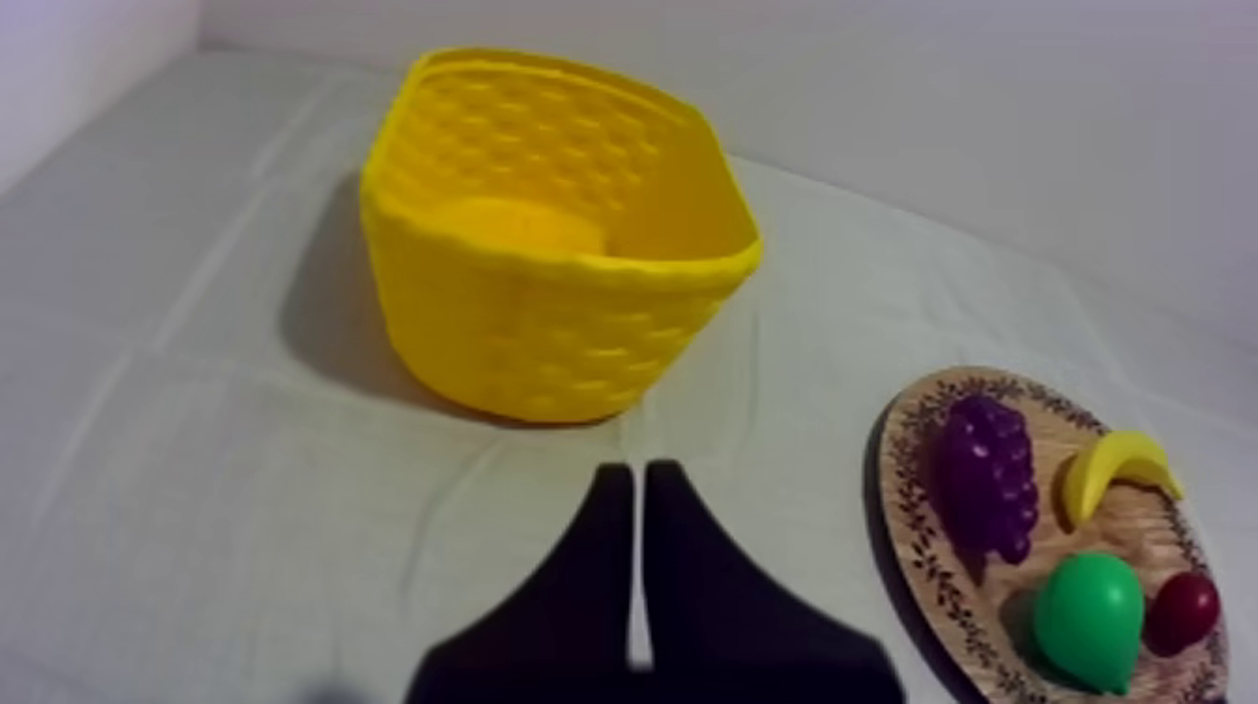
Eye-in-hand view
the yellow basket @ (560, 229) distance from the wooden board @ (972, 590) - 354 mm.
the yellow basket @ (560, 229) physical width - 168 mm.
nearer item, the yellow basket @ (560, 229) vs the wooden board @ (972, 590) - The wooden board.
